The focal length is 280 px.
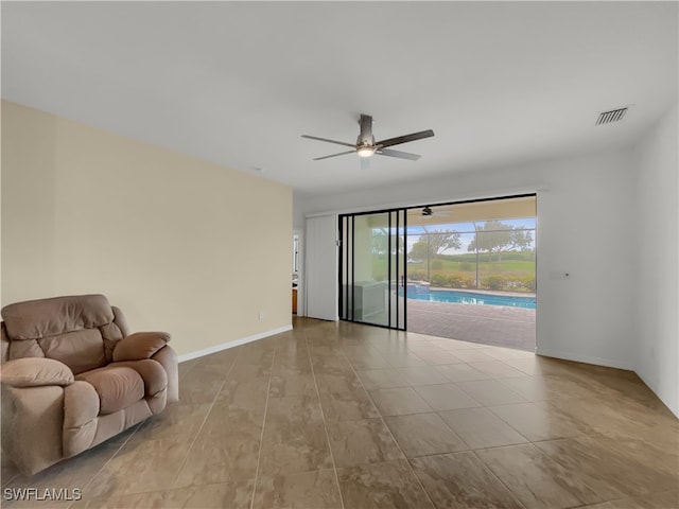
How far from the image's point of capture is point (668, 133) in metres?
2.49

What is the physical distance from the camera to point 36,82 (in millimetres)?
2115

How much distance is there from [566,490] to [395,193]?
4309 millimetres

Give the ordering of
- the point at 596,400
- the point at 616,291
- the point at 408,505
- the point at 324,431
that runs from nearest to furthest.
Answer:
1. the point at 408,505
2. the point at 324,431
3. the point at 596,400
4. the point at 616,291

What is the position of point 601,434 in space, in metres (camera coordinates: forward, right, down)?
(2.07, 1.95, 1.34)

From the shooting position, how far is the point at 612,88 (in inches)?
85.9

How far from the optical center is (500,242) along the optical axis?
10.0 m

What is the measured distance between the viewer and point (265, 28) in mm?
1619

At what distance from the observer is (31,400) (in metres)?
1.58

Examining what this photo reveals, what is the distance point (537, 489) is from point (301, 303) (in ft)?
16.9

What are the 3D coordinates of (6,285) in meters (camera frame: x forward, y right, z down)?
(2.30, -2.76, 0.26)

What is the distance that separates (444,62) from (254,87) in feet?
4.63

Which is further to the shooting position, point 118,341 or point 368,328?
point 368,328

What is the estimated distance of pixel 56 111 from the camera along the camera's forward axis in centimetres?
254

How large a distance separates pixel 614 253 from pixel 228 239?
5.07 meters

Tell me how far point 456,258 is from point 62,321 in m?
11.0

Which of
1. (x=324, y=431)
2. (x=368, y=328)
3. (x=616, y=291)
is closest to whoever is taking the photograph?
(x=324, y=431)

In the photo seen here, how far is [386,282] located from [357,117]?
3.37 metres

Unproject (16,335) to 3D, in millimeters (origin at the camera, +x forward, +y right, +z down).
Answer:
(2062, -2400, 603)

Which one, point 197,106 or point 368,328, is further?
point 368,328

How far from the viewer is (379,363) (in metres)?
3.51

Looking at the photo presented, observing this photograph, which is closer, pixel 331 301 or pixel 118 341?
pixel 118 341

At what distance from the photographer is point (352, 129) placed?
113 inches
